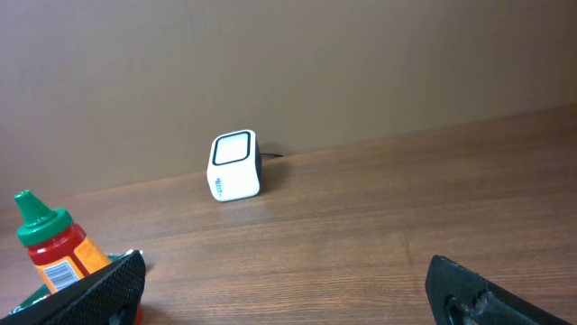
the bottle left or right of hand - left
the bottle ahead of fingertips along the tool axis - 132 mm
